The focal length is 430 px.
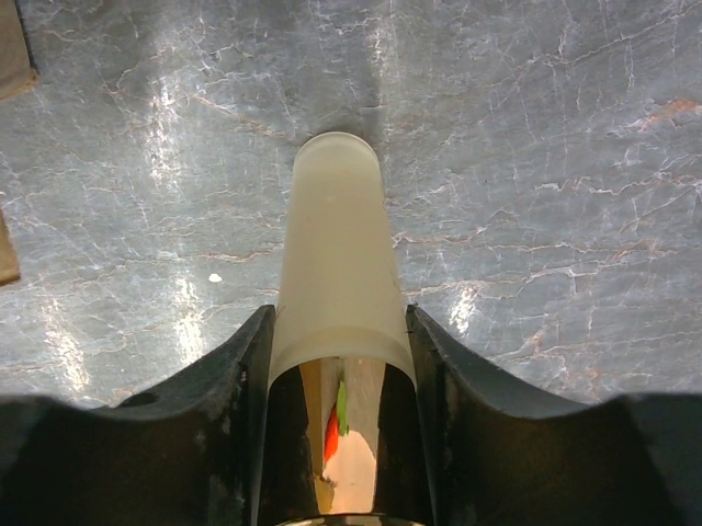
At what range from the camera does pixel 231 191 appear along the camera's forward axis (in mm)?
220

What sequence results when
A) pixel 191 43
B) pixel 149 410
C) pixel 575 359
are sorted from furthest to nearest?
pixel 575 359 > pixel 191 43 > pixel 149 410

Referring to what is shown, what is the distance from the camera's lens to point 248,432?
0.095m

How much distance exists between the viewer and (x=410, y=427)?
104mm

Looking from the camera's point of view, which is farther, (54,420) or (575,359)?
(575,359)

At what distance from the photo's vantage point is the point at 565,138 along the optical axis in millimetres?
215

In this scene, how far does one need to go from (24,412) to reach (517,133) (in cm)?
22.3

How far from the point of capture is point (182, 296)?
25.9 centimetres

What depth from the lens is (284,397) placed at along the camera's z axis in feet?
0.345

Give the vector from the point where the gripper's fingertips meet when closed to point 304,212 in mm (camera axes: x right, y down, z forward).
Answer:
(-14, -37, 11)

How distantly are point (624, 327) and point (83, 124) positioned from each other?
13.98 inches

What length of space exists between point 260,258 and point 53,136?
0.375 feet

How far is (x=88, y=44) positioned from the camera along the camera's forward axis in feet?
0.577

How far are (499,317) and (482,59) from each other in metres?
0.167

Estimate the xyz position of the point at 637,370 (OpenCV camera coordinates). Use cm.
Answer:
(22.9, 8.5, 33.7)

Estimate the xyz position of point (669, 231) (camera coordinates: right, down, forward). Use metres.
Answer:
(0.193, -0.019, 0.256)

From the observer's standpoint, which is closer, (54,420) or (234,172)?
(54,420)

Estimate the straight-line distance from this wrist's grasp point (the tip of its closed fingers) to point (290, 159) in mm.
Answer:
98

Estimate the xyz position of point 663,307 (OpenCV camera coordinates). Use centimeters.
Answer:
(21.8, 3.0, 29.5)

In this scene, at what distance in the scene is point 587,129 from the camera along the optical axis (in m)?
0.213

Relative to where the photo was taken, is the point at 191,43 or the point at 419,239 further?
the point at 419,239

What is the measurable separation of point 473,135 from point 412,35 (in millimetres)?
56

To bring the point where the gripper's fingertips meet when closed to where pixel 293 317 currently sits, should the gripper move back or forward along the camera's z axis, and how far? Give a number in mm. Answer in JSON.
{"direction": "back", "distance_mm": 26}

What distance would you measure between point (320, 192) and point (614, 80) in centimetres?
15.3

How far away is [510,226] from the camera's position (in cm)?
24.5

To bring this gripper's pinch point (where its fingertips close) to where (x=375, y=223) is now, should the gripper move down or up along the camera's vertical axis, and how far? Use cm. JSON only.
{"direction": "up", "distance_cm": 3.3}

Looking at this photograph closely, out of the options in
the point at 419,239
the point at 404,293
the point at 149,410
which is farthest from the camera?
the point at 404,293
